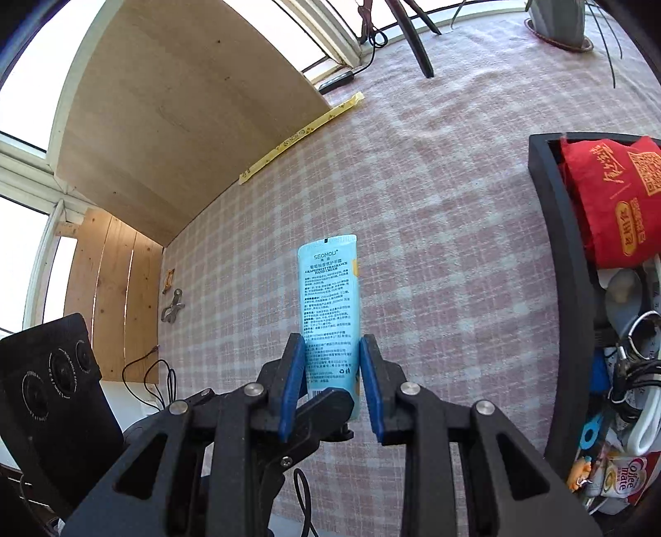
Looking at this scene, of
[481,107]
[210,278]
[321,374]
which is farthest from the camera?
[210,278]

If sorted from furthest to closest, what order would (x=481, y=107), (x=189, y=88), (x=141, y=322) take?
1. (x=141, y=322)
2. (x=189, y=88)
3. (x=481, y=107)

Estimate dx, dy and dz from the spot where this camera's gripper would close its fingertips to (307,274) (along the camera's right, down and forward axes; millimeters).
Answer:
(-14, -38, 9)

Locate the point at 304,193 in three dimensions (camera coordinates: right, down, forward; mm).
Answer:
(-34, -107, 316)

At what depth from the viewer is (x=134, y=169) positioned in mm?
355

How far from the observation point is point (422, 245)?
0.215 m

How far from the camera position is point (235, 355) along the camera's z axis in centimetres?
32.3

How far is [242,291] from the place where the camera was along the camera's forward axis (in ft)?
1.120

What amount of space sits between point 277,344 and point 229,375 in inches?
4.29

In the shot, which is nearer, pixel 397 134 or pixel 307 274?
pixel 307 274

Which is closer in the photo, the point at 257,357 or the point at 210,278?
the point at 257,357

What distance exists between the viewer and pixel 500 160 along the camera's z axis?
184 mm

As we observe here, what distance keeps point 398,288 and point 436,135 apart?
17.1cm

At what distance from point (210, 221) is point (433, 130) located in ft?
1.360

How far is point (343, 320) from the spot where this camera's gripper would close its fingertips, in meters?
0.017

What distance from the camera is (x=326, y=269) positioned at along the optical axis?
0.440 ft

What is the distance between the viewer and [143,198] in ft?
1.392

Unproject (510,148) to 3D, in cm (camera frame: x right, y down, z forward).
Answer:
(17.4, -12.5, 17.8)

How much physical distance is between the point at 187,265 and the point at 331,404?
484 millimetres

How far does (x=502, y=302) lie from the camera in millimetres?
166

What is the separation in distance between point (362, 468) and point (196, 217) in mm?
551

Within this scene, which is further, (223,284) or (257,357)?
(223,284)

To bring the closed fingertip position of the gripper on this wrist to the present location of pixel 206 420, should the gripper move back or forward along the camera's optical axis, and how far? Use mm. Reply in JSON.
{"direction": "back", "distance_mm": 62}

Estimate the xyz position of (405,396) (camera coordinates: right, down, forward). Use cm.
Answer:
(2.4, 3.9, 7.5)

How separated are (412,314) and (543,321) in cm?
11.4

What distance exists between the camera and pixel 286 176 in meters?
0.348

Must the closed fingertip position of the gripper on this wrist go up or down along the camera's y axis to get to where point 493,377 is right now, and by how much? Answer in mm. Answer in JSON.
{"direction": "down", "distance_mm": 41}
